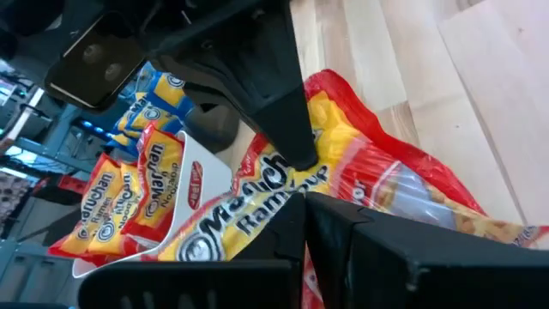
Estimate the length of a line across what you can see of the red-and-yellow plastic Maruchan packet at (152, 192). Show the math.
Real span: about 11.3 cm
Edges: (144, 238), (164, 132)
Apparent span = sqrt((164 - 144)^2 + (238 - 132)^2) = 108 px
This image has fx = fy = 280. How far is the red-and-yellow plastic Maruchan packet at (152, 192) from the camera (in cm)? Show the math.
Depth = focal length * real span / apparent span = 280 * 11.3 / 108 = 29.3 cm
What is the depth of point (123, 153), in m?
0.44
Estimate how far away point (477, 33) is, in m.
0.24
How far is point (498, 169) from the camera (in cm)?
19.0
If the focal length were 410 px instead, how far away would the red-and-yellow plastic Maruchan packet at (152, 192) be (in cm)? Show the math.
Depth = focal length * real span / apparent span = 410 * 11.3 / 108 = 42.9 cm
